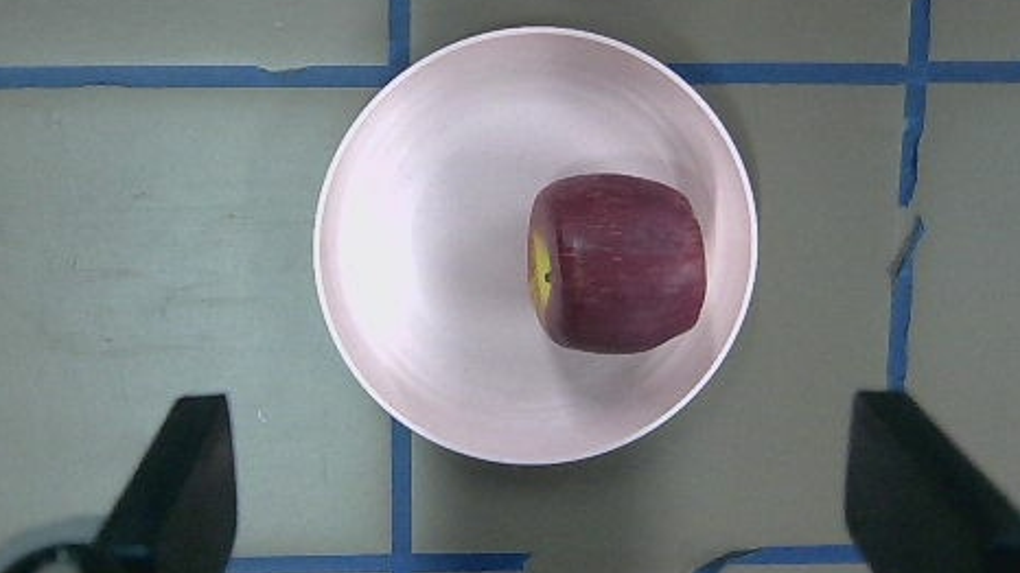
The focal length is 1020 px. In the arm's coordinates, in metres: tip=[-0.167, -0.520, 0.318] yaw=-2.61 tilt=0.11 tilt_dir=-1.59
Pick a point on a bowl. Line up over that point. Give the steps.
Bowl: at (438, 171)
Spot straight below the gripper: (468, 180)
Error right in the picture ≈ -0.014 m
Error up in the picture ≈ 0.005 m
Picture right, in the arm's axes = (cos(yaw), sin(yaw)) = (cos(-2.61), sin(-2.61)) = (-0.862, -0.507)
Picture up, in the arm's axes = (-sin(yaw), cos(yaw)) = (0.507, -0.862)
Move = error right * picture right + error up * picture up = -0.014 * (-0.862, -0.507) + 0.005 * (0.507, -0.862) = (0.015, 0.003) m
Goal = tip + move = (-0.167, -0.520) + (0.015, 0.003) = (-0.152, -0.517) m
Distance to move = sqrt(0.015^2 + 0.003^2) = 0.015 m
Lined up to begin with (within 0.02 m)? 0.015 < 0.02, so yes
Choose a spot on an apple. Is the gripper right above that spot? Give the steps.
Apple: at (613, 237)
Spot straight below the gripper: (468, 180)
Error right in the picture ≈ 0.054 m
Error up in the picture ≈ -0.015 m
Picture right, in the arm's axes = (cos(yaw), sin(yaw)) = (cos(-2.61), sin(-2.61)) = (-0.862, -0.507)
Picture up, in the arm's axes = (-sin(yaw), cos(yaw)) = (0.507, -0.862)
Move = error right * picture right + error up * picture up = 0.054 * (-0.862, -0.507) + (-0.015) * (0.507, -0.862) = (-0.054, -0.014) m
Goal = tip + move = (-0.167, -0.520) + (-0.054, -0.014) = (-0.221, -0.534) m
Distance to move = sqrt((-0.054)^2 + (-0.014)^2) = 0.056 m
Lined up (within 0.02 m)? 0.056 >= 0.02, so no
